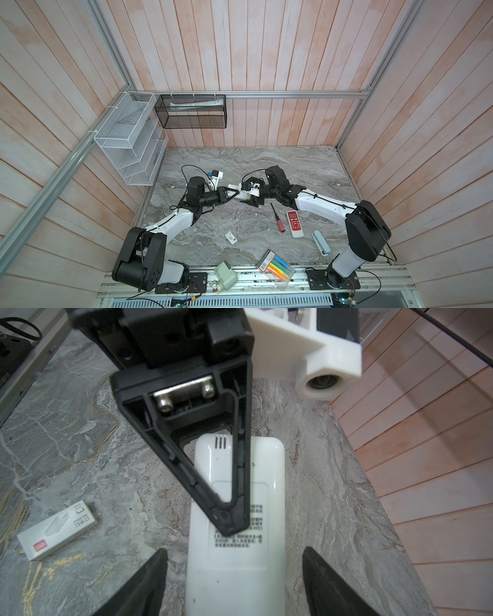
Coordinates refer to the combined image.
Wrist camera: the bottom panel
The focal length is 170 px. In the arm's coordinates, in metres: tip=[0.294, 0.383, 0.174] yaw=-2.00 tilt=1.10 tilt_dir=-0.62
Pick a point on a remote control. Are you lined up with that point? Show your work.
Remote control: pixel (235, 575)
Going straight down, the gripper lands at: (232, 557)
Error right in the image ≈ 0.000 m
Error up in the image ≈ -0.009 m
Image right, in the arm's axes = (cos(yaw), sin(yaw)) = (cos(-2.00), sin(-2.00)) = (-0.416, -0.909)
Image up, in the arm's axes = (-sin(yaw), cos(yaw)) = (0.909, -0.416)
Move = error right × image right + error up × image up = 0.000 × (-0.416, -0.909) + (-0.009) × (0.909, -0.416) = (-0.008, 0.004) m
Goal = tip + move = (0.294, 0.383) + (-0.008, 0.004) = (0.286, 0.387) m
Length of the move = √((-0.008)² + 0.004²) = 0.009 m
Lined up (within 0.02 m)? 0.009 < 0.02, so yes
